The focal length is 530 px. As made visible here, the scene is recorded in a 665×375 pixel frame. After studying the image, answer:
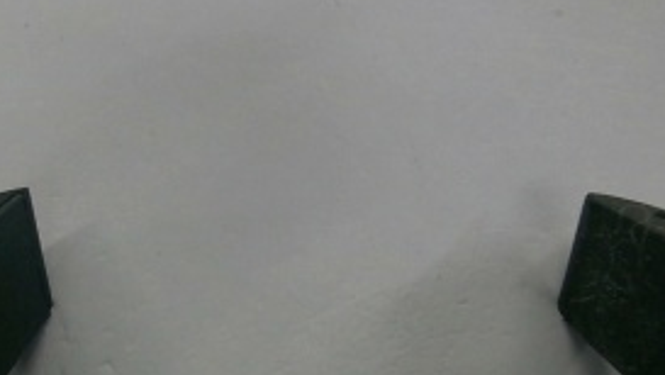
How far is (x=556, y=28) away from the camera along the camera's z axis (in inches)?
6.63

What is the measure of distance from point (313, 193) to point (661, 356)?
0.079 m

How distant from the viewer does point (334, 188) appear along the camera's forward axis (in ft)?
0.450

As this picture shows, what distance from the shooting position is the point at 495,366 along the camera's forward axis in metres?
0.126

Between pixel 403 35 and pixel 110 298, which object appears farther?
pixel 403 35

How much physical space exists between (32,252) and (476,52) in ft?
0.423

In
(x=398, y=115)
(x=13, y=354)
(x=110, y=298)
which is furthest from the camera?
(x=398, y=115)

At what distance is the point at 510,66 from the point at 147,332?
4.84 inches

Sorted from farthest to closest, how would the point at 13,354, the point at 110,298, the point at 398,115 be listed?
the point at 398,115 > the point at 110,298 > the point at 13,354

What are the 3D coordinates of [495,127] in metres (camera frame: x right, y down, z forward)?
(0.044, -0.016, 0.151)

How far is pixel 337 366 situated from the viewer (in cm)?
12.1

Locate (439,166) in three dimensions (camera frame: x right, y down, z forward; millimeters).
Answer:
(28, -5, 144)

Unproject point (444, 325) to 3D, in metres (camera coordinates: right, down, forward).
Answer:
(0.026, 0.033, 0.128)

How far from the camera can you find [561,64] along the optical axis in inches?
6.42

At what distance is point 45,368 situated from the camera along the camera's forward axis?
11.2cm

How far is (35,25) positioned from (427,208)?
11.9cm

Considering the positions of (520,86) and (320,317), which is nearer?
(320,317)

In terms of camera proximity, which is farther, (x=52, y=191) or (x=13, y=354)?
(x=52, y=191)

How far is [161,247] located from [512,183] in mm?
92

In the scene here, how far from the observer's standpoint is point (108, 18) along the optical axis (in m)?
0.147

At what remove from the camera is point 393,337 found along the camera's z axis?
4.92 inches

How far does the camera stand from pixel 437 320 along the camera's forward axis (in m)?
0.128

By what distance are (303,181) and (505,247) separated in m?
0.053
